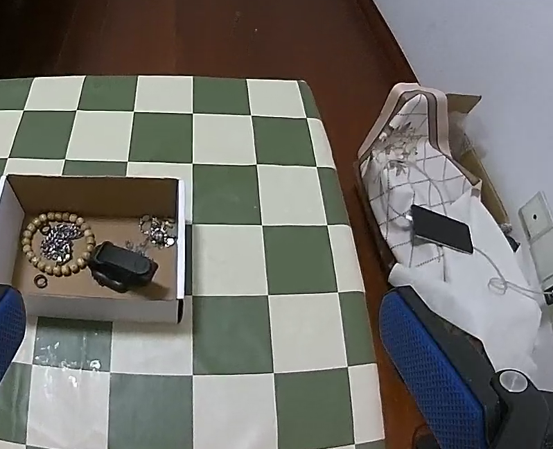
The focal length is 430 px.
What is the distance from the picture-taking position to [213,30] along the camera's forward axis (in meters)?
1.31

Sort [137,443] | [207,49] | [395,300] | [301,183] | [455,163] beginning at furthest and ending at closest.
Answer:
[207,49], [455,163], [301,183], [137,443], [395,300]

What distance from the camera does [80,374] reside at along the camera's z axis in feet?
1.15

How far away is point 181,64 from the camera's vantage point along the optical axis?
1.20m

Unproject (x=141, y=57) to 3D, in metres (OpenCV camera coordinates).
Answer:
(-0.405, -0.508, 1.183)

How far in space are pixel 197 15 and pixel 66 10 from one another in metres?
0.48

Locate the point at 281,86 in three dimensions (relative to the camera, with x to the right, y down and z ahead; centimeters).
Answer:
(1.0, -19.4, 58.5)

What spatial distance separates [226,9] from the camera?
1390 mm

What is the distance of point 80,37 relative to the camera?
3.861ft

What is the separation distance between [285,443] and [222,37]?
49.43 inches

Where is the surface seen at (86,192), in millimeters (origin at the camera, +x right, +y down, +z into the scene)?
(-185, -28, 390)

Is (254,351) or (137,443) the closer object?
(137,443)

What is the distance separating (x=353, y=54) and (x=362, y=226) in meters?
0.69

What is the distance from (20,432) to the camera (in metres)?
0.31

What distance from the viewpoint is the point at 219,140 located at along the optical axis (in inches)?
20.21

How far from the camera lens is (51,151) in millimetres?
454

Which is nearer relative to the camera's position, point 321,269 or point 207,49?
point 321,269

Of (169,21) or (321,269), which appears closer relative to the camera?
(321,269)

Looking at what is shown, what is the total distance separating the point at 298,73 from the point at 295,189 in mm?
894

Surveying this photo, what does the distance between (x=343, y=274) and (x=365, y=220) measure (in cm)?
61.2

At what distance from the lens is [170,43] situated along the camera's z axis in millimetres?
1236

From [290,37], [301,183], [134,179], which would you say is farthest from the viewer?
[290,37]

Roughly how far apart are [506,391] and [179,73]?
4.084 feet
